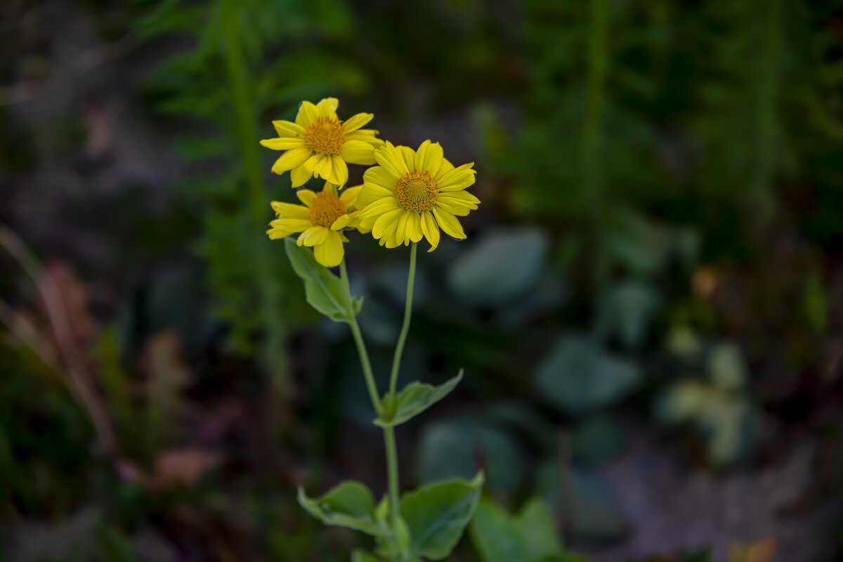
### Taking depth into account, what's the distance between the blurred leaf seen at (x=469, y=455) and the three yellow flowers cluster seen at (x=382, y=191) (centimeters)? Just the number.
30.1

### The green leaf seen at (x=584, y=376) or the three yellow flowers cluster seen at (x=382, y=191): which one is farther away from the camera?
green leaf

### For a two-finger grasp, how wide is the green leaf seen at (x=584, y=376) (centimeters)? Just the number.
4.9

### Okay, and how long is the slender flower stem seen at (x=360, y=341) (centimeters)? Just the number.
6.4

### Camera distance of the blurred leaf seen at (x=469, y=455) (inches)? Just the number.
25.3

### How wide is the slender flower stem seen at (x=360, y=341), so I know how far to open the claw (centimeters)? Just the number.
0.3

